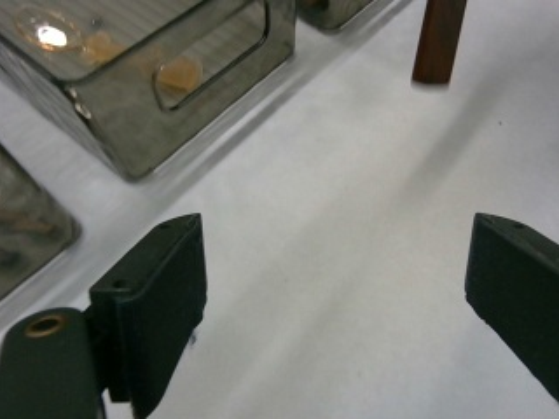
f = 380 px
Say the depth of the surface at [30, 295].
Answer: 19.4 centimeters.
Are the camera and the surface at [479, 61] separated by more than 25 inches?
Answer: No.
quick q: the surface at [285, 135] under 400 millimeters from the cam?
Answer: Yes.
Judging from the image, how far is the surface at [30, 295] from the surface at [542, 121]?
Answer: 32.0 centimeters.
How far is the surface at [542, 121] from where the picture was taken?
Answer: 24.2 centimeters.
